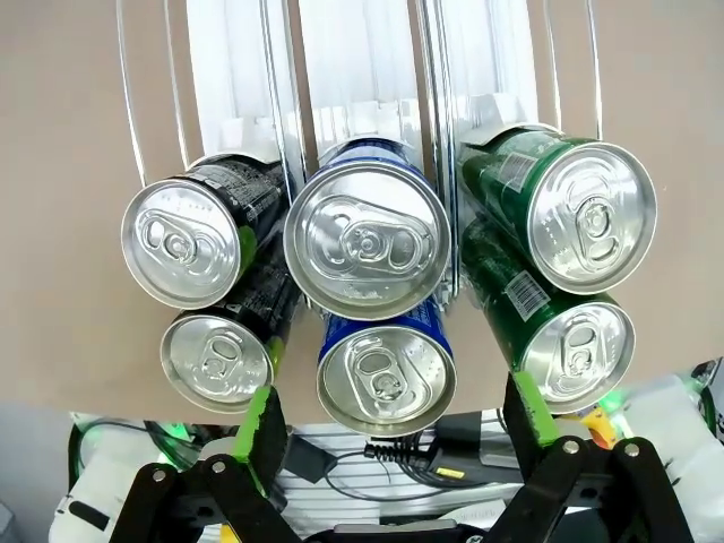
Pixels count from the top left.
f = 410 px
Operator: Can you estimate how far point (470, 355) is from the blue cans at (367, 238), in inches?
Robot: 8.4
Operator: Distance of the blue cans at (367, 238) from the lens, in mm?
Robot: 123
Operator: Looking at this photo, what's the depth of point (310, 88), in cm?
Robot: 22.7
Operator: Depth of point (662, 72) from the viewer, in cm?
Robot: 21.2
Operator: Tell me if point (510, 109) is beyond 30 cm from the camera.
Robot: no
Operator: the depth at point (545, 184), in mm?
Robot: 116
